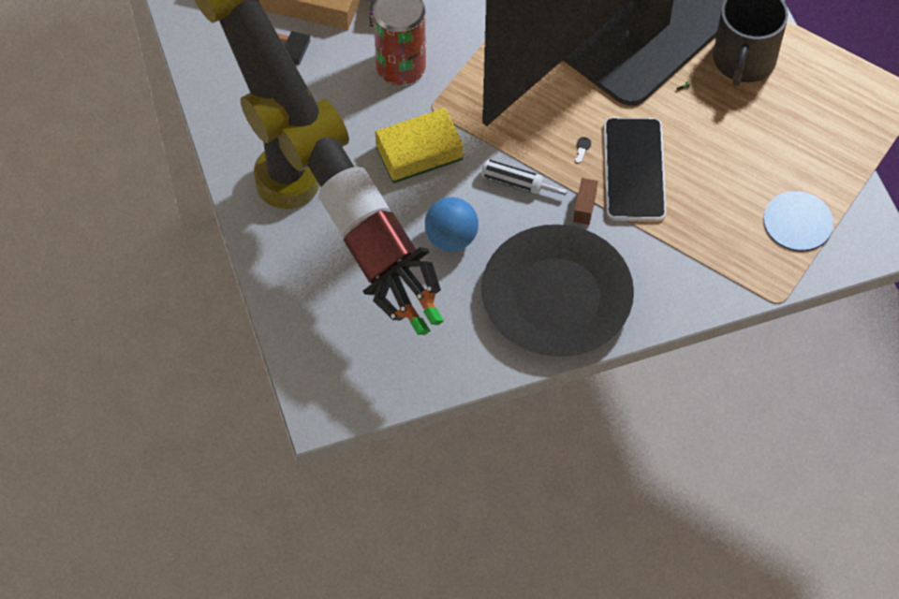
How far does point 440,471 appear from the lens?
304.8 centimetres

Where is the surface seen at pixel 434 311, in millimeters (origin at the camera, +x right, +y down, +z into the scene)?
(-18, 14, 2173)

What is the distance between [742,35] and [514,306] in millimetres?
459

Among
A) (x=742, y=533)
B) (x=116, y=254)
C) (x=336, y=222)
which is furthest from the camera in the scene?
(x=116, y=254)

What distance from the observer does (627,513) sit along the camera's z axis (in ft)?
9.882

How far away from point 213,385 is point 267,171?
33.36 inches

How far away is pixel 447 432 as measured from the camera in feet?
10.110

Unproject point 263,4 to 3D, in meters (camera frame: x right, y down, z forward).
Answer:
(-0.247, -0.393, 2.506)

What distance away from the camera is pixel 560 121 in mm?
2428

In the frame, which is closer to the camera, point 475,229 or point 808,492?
point 475,229

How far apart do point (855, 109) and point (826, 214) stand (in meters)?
0.172

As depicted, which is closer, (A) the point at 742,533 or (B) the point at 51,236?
(A) the point at 742,533

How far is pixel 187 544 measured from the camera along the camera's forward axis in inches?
117.49

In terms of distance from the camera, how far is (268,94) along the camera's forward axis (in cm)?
220.4

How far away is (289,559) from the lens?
9.751 feet

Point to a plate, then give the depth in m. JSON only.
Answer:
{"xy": [557, 290], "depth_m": 2.301}

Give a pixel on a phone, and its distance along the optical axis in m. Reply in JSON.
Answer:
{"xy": [634, 169], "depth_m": 2.381}

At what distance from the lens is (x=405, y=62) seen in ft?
7.908

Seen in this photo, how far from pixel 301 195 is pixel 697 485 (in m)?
1.005
